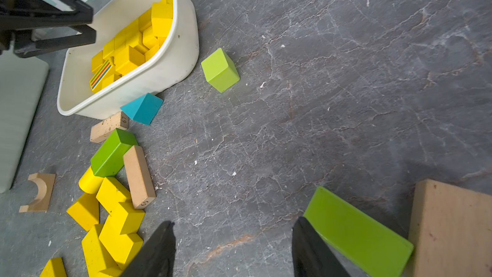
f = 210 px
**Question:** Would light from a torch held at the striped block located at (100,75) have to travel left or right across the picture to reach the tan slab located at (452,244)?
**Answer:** Right

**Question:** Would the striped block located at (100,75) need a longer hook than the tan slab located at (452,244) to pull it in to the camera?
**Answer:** Yes

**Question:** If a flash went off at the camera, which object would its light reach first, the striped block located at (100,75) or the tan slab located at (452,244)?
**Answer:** The tan slab

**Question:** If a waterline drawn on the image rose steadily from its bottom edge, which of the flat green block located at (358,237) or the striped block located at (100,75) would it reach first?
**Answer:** The flat green block

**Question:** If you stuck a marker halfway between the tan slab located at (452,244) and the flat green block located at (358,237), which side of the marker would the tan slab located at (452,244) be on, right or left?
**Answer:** Right

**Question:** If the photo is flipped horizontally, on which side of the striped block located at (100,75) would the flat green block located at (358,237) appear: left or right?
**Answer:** Left

